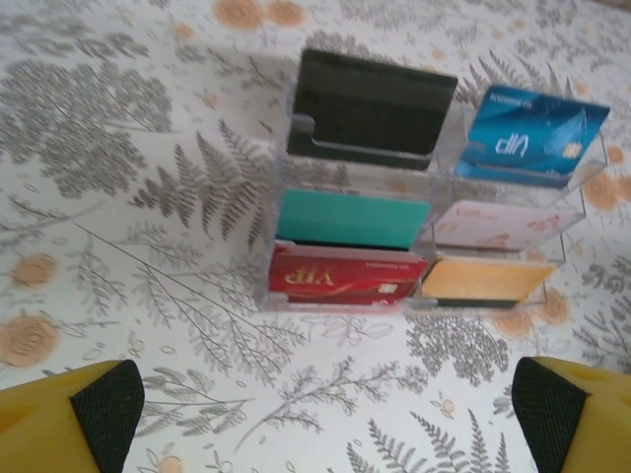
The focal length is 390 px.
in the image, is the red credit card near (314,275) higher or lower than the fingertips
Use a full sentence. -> The red credit card near (314,275) is higher in the image.
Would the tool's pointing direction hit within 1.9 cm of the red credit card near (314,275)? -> no
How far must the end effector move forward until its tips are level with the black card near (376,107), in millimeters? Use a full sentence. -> In the pointing direction, the distance still to close between the jaws and the black card near (376,107) is 140 mm.
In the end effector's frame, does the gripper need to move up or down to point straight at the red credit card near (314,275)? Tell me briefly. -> Go down.
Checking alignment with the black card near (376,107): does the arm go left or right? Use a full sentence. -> Relative to the gripper, the black card near (376,107) is on the right.
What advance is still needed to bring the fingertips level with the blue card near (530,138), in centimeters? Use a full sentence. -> The gripper's remaining advance to be level with the blue card near (530,138) is 16.1 cm.
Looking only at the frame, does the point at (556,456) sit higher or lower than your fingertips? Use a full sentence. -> In the frame, the point at (556,456) appears lower than the fingertips.
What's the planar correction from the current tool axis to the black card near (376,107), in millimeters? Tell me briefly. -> Shift 27 mm right and 45 mm up.
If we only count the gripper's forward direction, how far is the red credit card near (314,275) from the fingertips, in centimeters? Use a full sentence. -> The fingertips would draw level with the red credit card near (314,275) after a forward move of 12.1 cm.
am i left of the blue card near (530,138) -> yes
